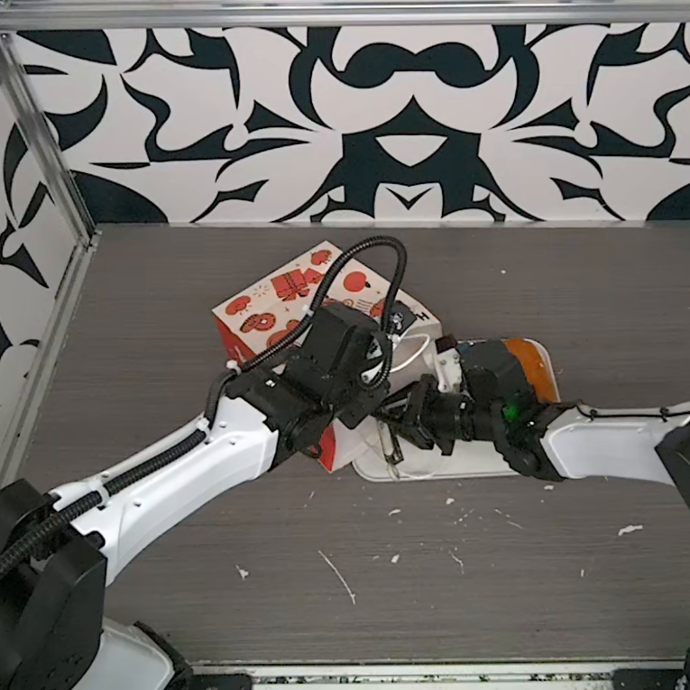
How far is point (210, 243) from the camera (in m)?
1.249
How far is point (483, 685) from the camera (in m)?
0.777
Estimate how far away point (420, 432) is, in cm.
83.1
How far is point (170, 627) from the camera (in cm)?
81.2
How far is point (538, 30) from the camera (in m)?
0.999
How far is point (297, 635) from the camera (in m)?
0.806
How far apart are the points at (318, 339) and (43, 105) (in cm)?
72.4
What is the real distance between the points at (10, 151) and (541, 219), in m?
0.903
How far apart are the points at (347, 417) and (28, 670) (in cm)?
40.8
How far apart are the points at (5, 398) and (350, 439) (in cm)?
53.7
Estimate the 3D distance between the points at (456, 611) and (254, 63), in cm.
81.1
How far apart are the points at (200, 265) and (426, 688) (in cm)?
78.7
